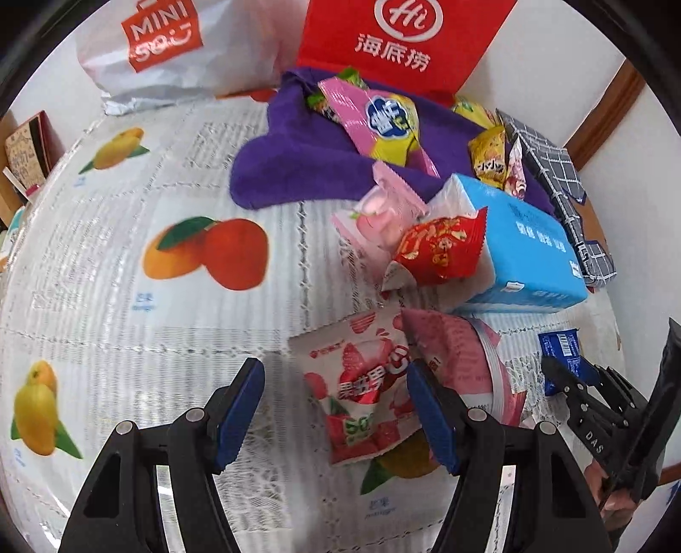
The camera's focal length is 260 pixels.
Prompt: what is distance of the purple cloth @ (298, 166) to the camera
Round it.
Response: around 6 in

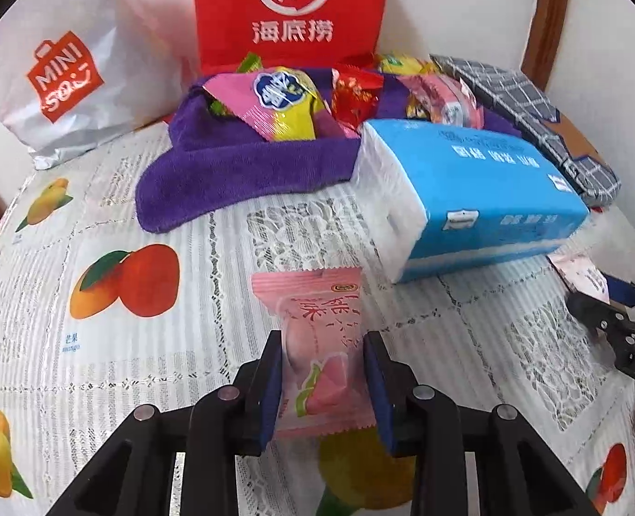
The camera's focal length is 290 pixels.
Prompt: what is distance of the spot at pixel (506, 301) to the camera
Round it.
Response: around 6 in

